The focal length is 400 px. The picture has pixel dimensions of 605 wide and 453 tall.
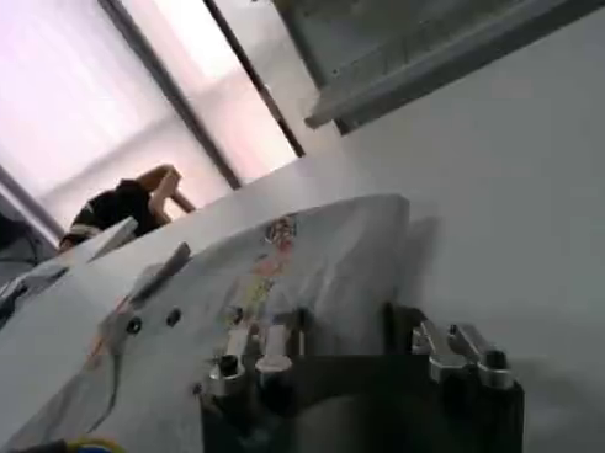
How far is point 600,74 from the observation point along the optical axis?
12.70 inches

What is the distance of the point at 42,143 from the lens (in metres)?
2.205

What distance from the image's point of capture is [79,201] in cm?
236.4

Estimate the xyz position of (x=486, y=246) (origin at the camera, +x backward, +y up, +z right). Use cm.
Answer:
(-23.3, -1.2, 11.1)

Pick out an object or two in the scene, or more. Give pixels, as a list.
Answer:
- shirt (311, 259)

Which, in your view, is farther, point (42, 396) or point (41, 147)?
point (41, 147)

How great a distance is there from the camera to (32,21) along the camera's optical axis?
1.856m

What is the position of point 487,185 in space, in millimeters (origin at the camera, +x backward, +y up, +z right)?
(-285, 30, 136)

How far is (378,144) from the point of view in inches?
19.06

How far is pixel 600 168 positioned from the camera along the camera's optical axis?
0.230m

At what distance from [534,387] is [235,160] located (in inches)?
74.34

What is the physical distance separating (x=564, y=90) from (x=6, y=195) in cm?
270.4

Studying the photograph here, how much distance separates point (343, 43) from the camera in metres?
1.316

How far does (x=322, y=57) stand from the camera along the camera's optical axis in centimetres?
135.3

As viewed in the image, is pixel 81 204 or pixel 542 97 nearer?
pixel 542 97

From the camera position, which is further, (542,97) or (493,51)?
(493,51)

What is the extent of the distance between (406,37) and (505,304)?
49.27 inches

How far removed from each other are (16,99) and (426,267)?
8.049ft
